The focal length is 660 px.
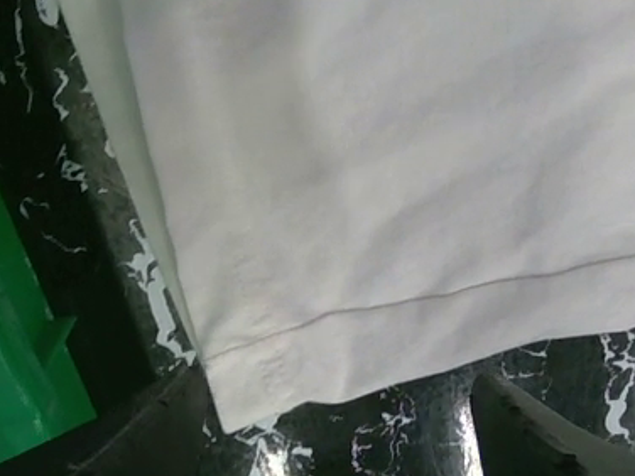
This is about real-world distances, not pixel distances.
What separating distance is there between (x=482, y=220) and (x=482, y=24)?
5.9 centimetres

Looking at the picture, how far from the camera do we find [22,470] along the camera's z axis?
84mm

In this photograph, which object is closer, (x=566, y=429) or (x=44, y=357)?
(x=566, y=429)

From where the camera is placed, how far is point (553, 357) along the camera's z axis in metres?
0.242

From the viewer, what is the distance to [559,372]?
24.4 centimetres

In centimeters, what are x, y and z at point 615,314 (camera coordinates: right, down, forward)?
(10.5, 2.7, 22.6)

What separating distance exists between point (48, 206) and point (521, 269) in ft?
0.495

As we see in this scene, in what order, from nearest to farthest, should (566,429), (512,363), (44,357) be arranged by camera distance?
(566,429)
(44,357)
(512,363)

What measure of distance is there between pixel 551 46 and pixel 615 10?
0.020 metres

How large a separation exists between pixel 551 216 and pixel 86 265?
0.149 m

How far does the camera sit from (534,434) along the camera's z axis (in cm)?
10.1

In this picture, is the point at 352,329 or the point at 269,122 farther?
the point at 352,329

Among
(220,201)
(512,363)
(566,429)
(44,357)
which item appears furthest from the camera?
(512,363)

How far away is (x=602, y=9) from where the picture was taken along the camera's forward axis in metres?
0.191

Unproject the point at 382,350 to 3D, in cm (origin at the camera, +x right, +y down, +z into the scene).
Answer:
(2.2, 3.9, 22.3)

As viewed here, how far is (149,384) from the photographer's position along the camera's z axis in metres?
0.229

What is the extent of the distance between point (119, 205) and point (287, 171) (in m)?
0.052

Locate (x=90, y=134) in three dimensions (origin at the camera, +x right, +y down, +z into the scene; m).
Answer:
(-0.065, -0.029, 0.194)

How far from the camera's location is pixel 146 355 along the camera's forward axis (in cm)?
22.4

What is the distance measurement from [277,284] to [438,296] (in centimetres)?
5.4

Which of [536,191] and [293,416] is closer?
[536,191]

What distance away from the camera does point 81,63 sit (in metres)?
0.186

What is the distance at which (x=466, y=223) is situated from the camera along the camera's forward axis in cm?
21.1
